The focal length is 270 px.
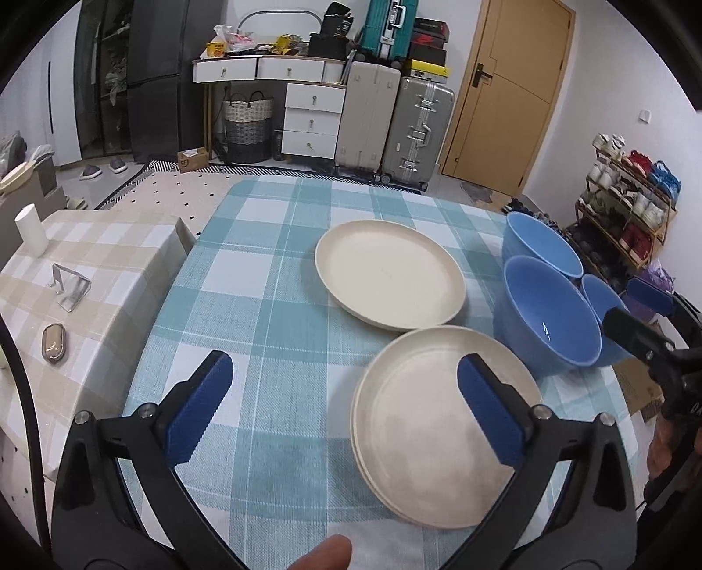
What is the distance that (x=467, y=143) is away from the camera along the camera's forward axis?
7.399ft

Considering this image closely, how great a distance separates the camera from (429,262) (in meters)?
0.47

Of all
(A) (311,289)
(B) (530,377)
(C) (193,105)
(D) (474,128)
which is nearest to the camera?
(B) (530,377)

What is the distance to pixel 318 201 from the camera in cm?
57.4

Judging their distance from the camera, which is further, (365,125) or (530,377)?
(365,125)

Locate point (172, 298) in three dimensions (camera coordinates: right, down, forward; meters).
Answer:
(-0.241, 0.034, 0.324)

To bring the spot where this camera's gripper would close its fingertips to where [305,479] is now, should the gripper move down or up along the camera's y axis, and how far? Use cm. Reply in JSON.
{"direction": "down", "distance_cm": 16.1}

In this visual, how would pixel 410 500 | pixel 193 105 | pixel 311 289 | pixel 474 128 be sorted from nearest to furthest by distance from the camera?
pixel 410 500
pixel 311 289
pixel 193 105
pixel 474 128

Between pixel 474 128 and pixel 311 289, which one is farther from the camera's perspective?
pixel 474 128

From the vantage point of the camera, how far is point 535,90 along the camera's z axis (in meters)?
1.68

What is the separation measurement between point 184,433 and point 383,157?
2.11 m

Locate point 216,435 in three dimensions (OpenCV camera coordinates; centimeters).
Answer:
(-12.8, 16.2, 21.3)

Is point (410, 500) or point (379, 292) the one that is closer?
point (410, 500)

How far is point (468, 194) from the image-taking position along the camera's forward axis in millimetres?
2306

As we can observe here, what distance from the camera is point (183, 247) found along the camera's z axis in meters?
0.64

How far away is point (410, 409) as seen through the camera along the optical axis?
10.31 inches

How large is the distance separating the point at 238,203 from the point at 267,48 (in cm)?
181.8

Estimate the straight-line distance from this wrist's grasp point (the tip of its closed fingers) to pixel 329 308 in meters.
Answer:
0.24

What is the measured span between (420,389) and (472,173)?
9.191 ft

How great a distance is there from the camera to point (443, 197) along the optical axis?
207.2 centimetres

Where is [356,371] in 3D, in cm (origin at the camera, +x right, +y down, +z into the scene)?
(1.4, 11.4, 30.2)

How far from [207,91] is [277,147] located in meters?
0.81

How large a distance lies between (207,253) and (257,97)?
1946 millimetres

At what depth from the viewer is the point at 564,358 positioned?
8.69 inches

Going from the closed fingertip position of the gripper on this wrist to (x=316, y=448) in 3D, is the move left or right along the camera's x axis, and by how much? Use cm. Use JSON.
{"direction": "left", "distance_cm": 2.7}

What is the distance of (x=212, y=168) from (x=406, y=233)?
6.476 ft

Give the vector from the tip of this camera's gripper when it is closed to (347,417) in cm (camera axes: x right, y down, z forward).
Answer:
(0.4, 11.7, 12.7)
